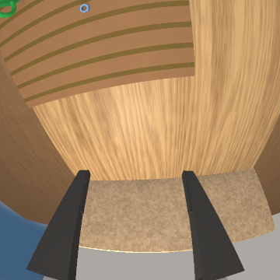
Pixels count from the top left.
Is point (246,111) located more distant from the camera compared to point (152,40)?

Yep

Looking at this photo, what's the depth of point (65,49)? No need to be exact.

11 inches

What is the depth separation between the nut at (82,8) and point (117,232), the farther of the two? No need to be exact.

9 inches

